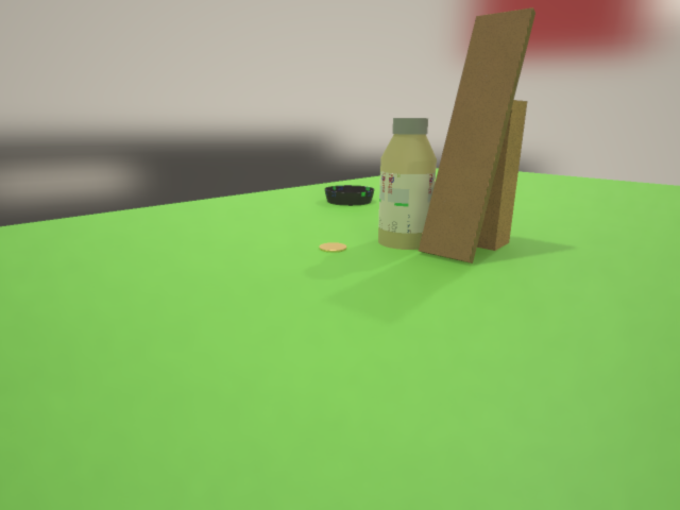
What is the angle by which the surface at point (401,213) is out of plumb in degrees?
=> About 0 deg.
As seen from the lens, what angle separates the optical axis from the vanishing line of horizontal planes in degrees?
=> About 18 deg.
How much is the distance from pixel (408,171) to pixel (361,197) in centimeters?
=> About 21 cm.
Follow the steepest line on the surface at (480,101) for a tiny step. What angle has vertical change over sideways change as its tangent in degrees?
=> About 69 deg.
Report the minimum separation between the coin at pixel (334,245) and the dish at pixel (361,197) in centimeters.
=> About 18 cm.
